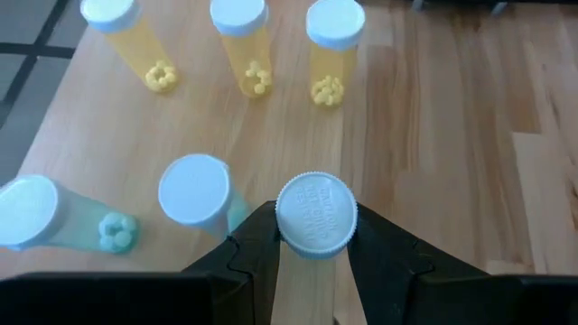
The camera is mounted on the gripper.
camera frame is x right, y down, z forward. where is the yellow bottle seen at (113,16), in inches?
(-3.3, -2.7, 5.4)

